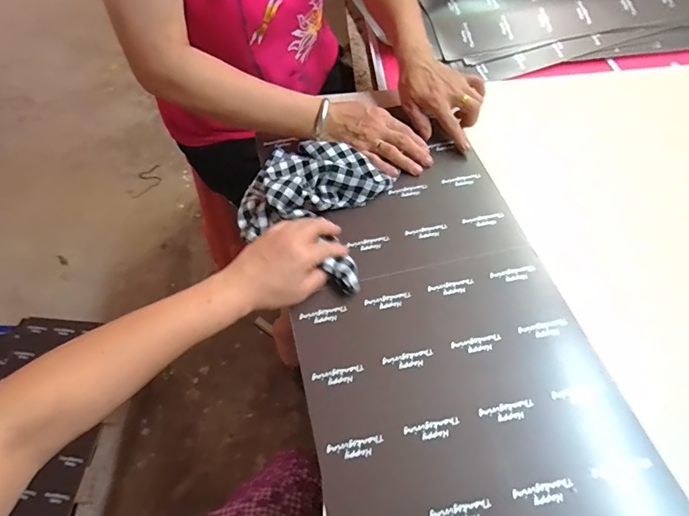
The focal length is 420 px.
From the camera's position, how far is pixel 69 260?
1.39 m

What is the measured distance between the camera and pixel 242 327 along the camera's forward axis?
48.37 inches

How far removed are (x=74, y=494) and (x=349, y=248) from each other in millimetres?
873

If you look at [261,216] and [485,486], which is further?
[261,216]

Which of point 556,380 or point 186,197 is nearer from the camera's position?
point 556,380

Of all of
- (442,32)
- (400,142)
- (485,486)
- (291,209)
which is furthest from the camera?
(442,32)

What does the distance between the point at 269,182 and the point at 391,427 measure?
32.0 cm

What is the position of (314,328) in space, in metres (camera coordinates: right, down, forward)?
(-0.035, 0.081, 0.475)

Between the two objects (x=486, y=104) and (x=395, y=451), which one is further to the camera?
(x=486, y=104)

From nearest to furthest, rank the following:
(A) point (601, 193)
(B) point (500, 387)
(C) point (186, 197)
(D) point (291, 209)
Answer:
(B) point (500, 387)
(D) point (291, 209)
(A) point (601, 193)
(C) point (186, 197)

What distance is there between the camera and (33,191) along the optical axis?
4.993ft

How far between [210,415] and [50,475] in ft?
1.21

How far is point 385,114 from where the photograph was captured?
0.62 m

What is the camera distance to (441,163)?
0.62 metres

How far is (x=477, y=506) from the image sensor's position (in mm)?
381

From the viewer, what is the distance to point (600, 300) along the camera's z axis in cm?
62.3

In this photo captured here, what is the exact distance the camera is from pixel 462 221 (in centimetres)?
56.0

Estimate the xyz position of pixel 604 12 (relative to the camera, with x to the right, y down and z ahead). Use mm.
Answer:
(482, -458, 818)

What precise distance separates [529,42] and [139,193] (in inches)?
53.72

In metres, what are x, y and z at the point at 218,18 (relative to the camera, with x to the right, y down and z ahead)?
(-0.172, -0.324, 0.556)

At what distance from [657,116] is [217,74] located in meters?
0.69

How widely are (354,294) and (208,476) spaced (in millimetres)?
813

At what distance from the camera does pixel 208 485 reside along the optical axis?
1025mm
